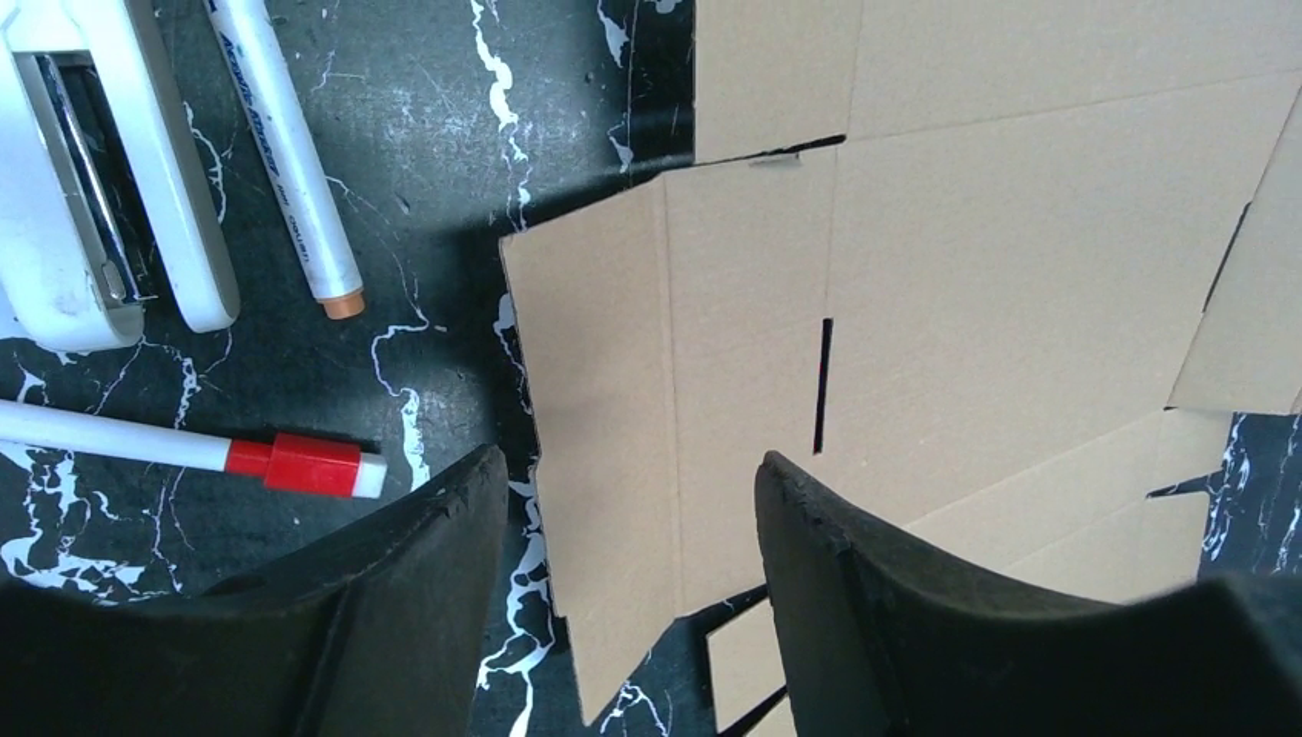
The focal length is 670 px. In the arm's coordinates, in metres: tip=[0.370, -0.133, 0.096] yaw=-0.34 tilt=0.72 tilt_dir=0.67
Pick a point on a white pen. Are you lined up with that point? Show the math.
White pen: at (283, 157)
Spot straight below the gripper: (558, 393)
Offset right in the image ≈ -0.064 m
Offset up in the image ≈ 0.064 m
Image right, in the arm's axes = (cos(yaw), sin(yaw)) = (cos(-0.34), sin(-0.34)) = (0.943, -0.333)
Image up, in the arm's axes = (-sin(yaw), cos(yaw)) = (0.333, 0.943)
Move = offset right * image right + offset up * image up = -0.064 * (0.943, -0.333) + 0.064 * (0.333, 0.943) = (-0.039, 0.082) m
Goal = tip + move = (0.370, -0.133) + (-0.039, 0.082) = (0.331, -0.051) m
Length of the move = sqrt((-0.039)^2 + 0.082^2) = 0.091 m
Lined up (within 0.02 m)? 0.091 >= 0.02, so no
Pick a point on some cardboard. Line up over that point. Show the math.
Cardboard: at (1001, 234)
Spot straight below the gripper: (558, 393)
Offset right in the image ≈ 0.202 m
Offset up in the image ≈ 0.038 m
Image right, in the arm's axes = (cos(yaw), sin(yaw)) = (cos(-0.34), sin(-0.34)) = (0.943, -0.333)
Image up, in the arm's axes = (-sin(yaw), cos(yaw)) = (0.333, 0.943)
Move = offset right * image right + offset up * image up = 0.202 * (0.943, -0.333) + 0.038 * (0.333, 0.943) = (0.203, -0.031) m
Goal = tip + move = (0.370, -0.133) + (0.203, -0.031) = (0.573, -0.164) m
Length of the move = sqrt(0.203^2 + (-0.031)^2) = 0.205 m
Lined up before moving (within 0.02 m)? 0.205 >= 0.02, so no
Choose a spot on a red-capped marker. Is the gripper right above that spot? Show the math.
Red-capped marker: at (300, 464)
Spot straight below the gripper: (558, 393)
Offset right in the image ≈ -0.070 m
Offset up in the image ≈ -0.018 m
Image right, in the arm's axes = (cos(yaw), sin(yaw)) = (cos(-0.34), sin(-0.34)) = (0.943, -0.333)
Image up, in the arm's axes = (-sin(yaw), cos(yaw)) = (0.333, 0.943)
Move = offset right * image right + offset up * image up = -0.070 * (0.943, -0.333) + (-0.018) * (0.333, 0.943) = (-0.072, 0.006) m
Goal = tip + move = (0.370, -0.133) + (-0.072, 0.006) = (0.298, -0.127) m
Length of the move = sqrt((-0.072)^2 + 0.006^2) = 0.072 m
Lined up (within 0.02 m)? 0.072 >= 0.02, so no
